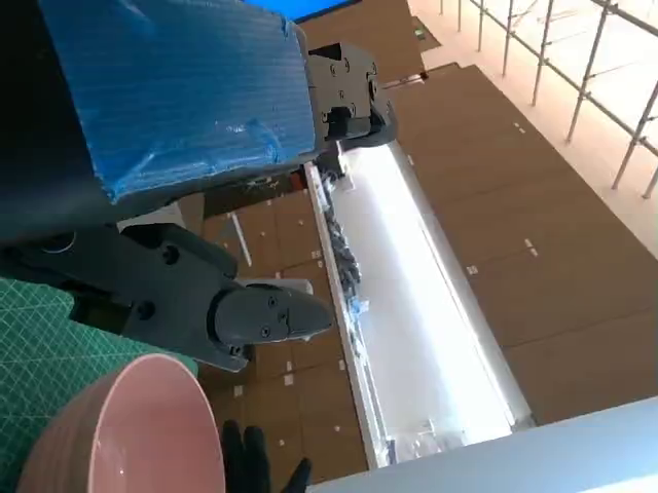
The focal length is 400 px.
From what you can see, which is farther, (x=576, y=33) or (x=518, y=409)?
(x=576, y=33)

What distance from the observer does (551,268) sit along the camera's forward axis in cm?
211.2

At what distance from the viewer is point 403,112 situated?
3.368 m

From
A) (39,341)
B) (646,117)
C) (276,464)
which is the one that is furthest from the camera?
(646,117)

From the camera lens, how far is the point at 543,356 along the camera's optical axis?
6.059ft

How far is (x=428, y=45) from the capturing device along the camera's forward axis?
4406 mm

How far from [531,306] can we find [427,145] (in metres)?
1.498

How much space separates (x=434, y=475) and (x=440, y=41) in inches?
180.62

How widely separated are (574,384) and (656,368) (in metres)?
0.335

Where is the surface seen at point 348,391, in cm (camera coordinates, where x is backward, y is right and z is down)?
(-188.3, 9.5, 66.9)

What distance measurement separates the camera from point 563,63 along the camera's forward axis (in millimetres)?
3282

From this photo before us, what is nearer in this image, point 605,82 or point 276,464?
point 276,464

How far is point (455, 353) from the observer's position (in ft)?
7.152

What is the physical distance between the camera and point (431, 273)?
8.384 ft

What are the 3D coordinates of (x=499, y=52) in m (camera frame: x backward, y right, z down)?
(-3.983, 1.708, -1.956)

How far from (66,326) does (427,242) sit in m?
2.418

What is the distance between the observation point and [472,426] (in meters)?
1.944

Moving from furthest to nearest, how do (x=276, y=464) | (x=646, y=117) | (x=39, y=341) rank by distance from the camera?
(x=646, y=117)
(x=276, y=464)
(x=39, y=341)

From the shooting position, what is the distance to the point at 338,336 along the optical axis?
2077 mm

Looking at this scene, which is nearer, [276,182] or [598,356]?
[598,356]

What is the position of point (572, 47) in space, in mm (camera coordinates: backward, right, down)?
(-3179, 1948, -1605)

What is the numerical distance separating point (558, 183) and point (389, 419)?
1.736 m

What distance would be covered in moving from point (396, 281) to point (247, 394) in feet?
3.784
